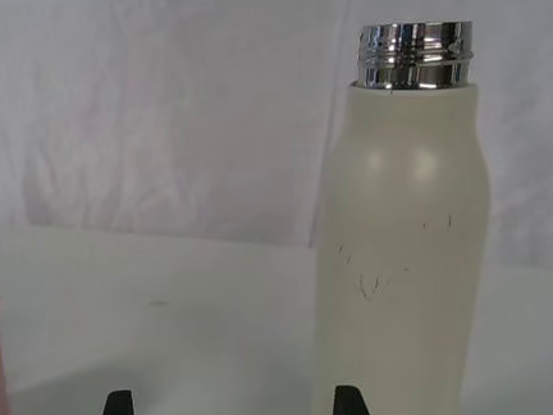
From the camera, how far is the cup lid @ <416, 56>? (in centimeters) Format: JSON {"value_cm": 18.6}
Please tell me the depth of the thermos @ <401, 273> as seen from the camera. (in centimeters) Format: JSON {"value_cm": 19.8}
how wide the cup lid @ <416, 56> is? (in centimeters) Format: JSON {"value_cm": 2.4}
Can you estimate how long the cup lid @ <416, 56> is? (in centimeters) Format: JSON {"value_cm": 4.0}
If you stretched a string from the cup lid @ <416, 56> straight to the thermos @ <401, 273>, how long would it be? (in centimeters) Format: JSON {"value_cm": 8.2}
